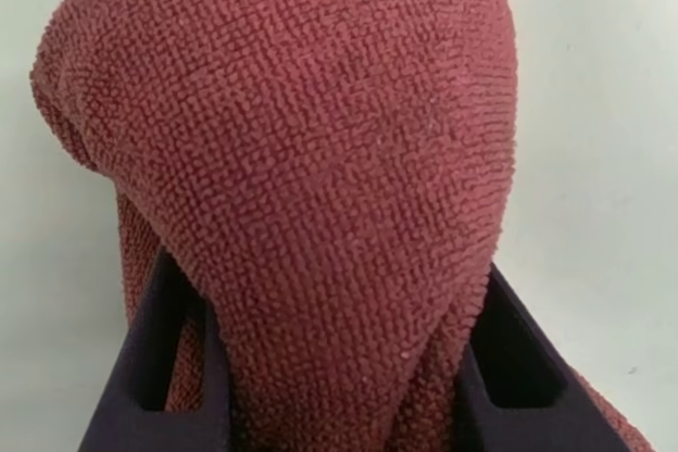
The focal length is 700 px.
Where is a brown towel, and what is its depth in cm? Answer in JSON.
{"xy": [274, 77], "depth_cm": 8.0}
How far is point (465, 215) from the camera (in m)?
0.082
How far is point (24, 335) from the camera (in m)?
0.165
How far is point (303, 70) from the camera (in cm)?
8.1
